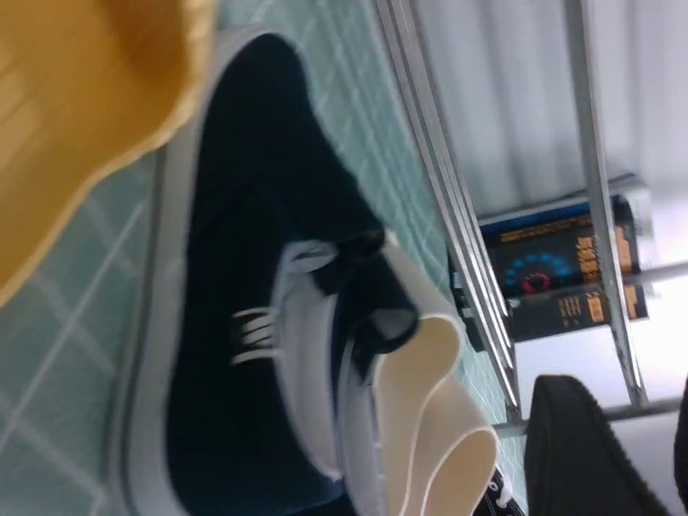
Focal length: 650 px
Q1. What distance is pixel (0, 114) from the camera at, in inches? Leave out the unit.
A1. 7.9

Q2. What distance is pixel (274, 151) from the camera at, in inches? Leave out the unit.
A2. 12.2

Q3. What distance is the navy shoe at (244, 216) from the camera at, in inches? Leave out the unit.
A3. 11.4

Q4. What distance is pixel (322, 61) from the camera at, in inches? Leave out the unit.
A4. 21.5

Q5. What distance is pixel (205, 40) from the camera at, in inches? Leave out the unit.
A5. 10.6

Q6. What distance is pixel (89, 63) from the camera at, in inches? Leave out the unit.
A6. 9.6

